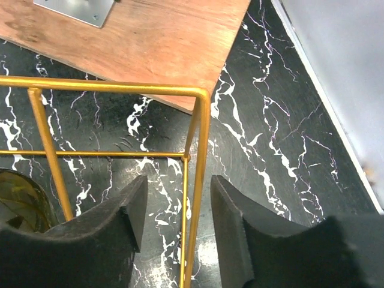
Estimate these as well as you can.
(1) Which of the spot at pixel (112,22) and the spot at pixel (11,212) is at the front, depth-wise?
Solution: The spot at pixel (11,212).
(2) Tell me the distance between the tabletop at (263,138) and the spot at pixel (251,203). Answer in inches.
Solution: Around 9.8 inches.
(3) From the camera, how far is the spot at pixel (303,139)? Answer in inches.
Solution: Around 13.4 inches.
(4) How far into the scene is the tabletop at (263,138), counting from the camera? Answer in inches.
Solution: Around 13.3 inches.
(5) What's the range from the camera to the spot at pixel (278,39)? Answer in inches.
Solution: Around 14.4 inches.
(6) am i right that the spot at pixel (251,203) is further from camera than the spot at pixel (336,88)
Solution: No.
